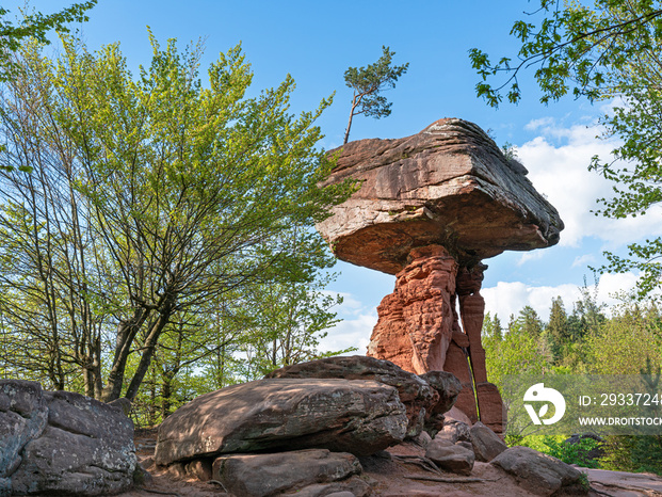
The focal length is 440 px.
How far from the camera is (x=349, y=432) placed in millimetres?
6284

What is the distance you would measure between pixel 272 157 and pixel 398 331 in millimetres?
9752

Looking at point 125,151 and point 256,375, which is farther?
point 256,375

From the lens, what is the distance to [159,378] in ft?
48.1

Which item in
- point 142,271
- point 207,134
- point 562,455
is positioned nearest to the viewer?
point 207,134

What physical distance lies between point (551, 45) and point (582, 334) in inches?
2252

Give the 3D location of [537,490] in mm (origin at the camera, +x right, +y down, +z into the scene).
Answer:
(3507, 4090, 7416)

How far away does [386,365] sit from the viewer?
28.7ft

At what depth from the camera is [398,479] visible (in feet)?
22.2

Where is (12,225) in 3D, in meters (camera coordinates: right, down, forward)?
(-6.95, -0.50, 9.61)

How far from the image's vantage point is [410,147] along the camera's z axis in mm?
16028

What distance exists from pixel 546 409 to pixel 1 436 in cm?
3670

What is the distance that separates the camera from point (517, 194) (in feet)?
51.4

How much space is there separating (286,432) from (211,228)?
5.32 metres

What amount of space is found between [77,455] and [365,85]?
21.1 m

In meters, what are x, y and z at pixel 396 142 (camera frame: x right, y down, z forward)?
(2.53, -4.13, 17.05)

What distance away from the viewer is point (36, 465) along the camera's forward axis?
448 cm

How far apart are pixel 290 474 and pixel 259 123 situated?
653 centimetres

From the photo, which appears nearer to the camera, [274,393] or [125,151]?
[274,393]

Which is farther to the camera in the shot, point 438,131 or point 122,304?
point 438,131

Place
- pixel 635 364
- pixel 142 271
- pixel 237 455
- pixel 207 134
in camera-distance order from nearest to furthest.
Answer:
pixel 237 455
pixel 207 134
pixel 142 271
pixel 635 364

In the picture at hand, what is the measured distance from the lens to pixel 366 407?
21.0 feet

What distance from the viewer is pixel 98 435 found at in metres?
5.31
